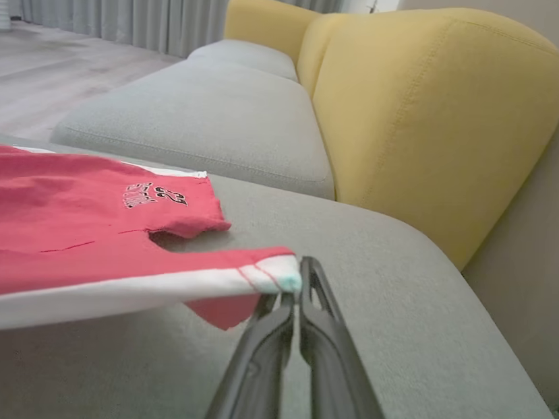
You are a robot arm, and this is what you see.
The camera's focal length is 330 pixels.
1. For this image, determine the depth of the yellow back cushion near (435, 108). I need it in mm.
The depth is 548 millimeters.
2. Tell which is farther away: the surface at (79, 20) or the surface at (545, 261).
the surface at (79, 20)
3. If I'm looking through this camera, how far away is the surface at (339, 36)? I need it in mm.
Maybe 1297 millimeters.
